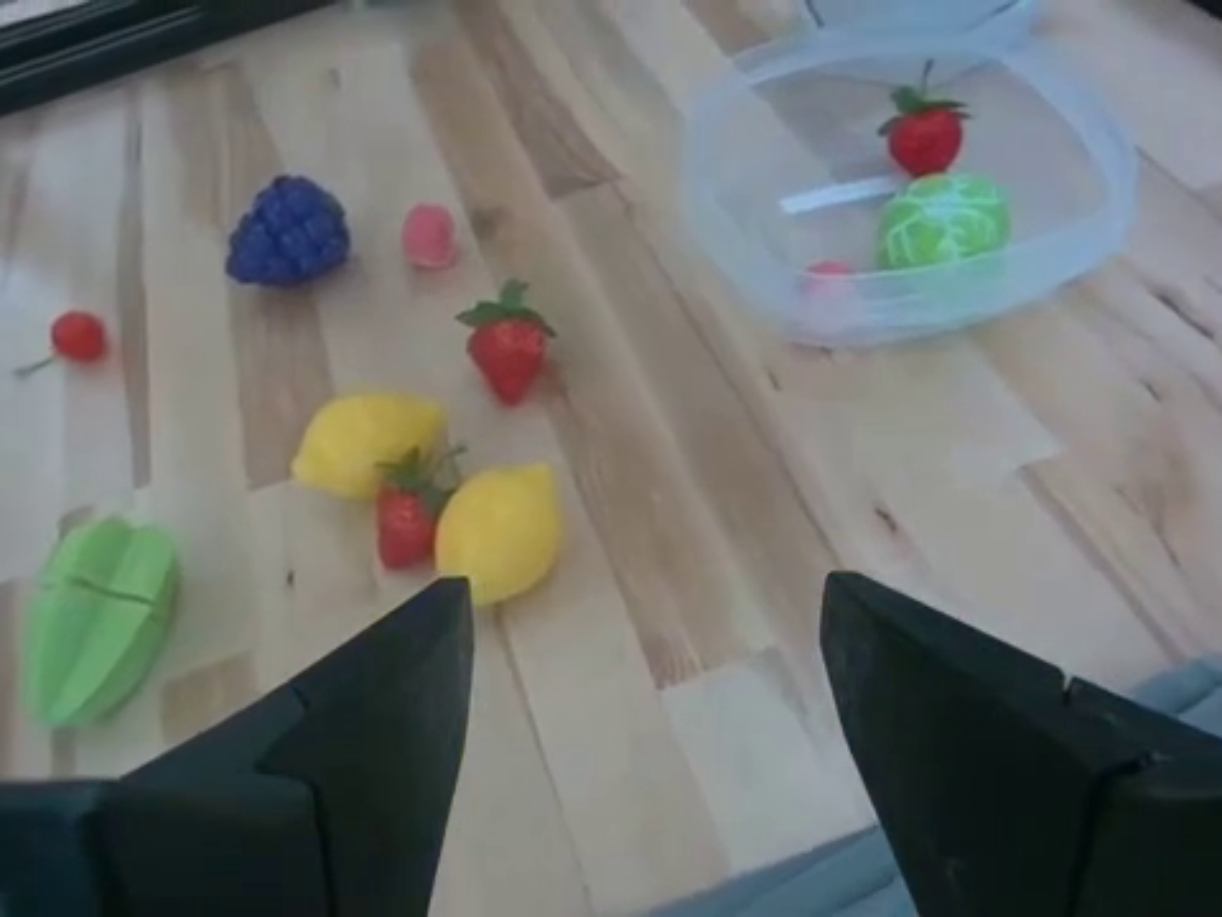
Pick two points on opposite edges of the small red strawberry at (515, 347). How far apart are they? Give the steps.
Actual size ≈ 3.9 cm
Edges: (485, 301), (535, 377)
Apparent size = √((535 - 485)² + (377 - 301)²) = 91 px
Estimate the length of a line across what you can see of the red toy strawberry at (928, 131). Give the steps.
Actual size ≈ 4.3 cm
Edges: (894, 90), (951, 159)
Apparent size = √((951 - 894)² + (159 - 90)²) = 89 px
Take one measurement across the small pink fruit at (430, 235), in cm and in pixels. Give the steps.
Actual size ≈ 3.1 cm
Edges: (430, 205), (430, 268)
Apparent size = 268 - 205 = 63 px
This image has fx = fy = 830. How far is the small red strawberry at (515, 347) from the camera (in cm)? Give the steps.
Distance = focal length · actual size / apparent size = 830 · 3.9 / 91 = 35.6 cm
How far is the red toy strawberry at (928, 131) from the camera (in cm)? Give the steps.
Distance = focal length · actual size / apparent size = 830 · 4.3 / 89 = 40.1 cm
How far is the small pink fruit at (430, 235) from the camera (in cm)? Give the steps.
Distance = focal length · actual size / apparent size = 830 · 3.1 / 63 = 40.8 cm
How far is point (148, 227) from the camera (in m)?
0.481
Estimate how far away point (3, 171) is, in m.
0.541
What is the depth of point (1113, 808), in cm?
5.7
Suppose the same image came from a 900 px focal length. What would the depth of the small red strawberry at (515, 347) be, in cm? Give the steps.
Distance = focal length · actual size / apparent size = 900 · 3.9 / 91 = 38.6 cm
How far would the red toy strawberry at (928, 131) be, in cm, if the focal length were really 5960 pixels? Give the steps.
Distance = focal length · actual size / apparent size = 5960 · 4.3 / 89 = 288.0 cm
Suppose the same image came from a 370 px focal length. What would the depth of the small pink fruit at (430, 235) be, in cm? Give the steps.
Distance = focal length · actual size / apparent size = 370 · 3.1 / 63 = 18.2 cm
